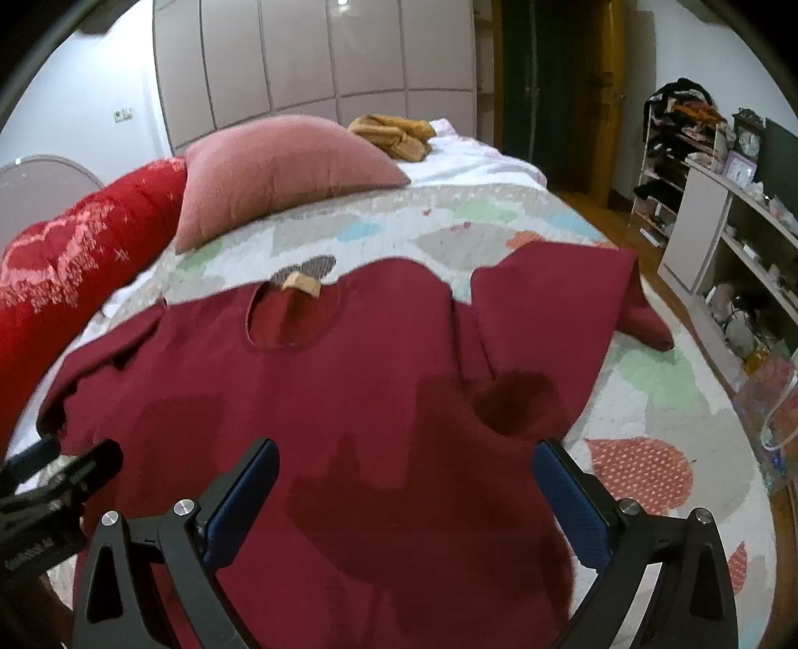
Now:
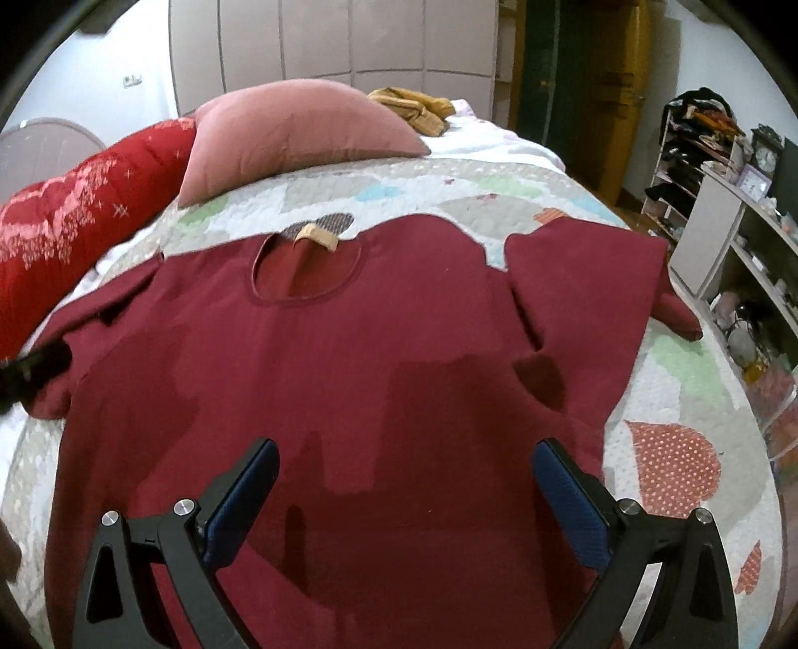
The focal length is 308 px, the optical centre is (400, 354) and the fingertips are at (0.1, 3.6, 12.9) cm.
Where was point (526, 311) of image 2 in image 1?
[488, 344]
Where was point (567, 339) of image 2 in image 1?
[527, 367]
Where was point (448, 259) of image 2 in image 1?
[417, 299]
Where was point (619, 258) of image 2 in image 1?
[584, 279]
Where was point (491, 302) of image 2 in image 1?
[456, 338]
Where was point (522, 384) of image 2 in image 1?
[481, 413]
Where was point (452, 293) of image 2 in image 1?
[420, 336]
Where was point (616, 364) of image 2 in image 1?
[575, 386]
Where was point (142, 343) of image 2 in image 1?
[153, 389]
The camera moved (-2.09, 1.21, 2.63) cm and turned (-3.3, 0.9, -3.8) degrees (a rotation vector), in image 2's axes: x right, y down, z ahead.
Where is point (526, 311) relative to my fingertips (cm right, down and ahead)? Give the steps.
Same point in image 1: (488, 344)
Lens distortion: too large to triangulate
Depth ≈ 17.0 cm
Right of the camera ≈ 7.4 cm
Down from the camera ≈ -2.5 cm
From the fingertips = (right, down, depth) - fingertips = (7.4, -2.5, 17.0) - (0.1, 3.6, 12.9) = (7.3, -6.1, 4.1) cm
Between the fingers? no
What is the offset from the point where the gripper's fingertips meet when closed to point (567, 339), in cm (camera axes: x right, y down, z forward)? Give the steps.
Same point in image 1: (527, 367)
Lens distortion: too large to triangulate
Depth ≈ 15.8 cm
Right of the camera ≈ 9.6 cm
Down from the camera ≈ -0.8 cm
From the fingertips = (right, down, depth) - fingertips = (9.6, -0.8, 15.8) - (0.1, 3.6, 12.9) = (9.5, -4.4, 2.9) cm
Between the fingers? no
